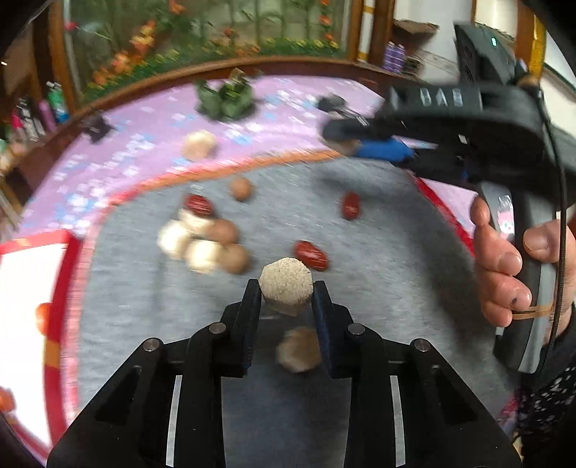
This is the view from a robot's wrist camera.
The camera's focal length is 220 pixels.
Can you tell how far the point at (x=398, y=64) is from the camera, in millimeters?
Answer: 978 mm
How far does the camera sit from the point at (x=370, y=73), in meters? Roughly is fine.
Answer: 1.10 m
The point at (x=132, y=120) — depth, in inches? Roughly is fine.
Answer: 16 in
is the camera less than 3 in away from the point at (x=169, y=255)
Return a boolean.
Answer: False
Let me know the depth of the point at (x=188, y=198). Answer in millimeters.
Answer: 181 mm
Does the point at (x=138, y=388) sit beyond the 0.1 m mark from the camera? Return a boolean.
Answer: False
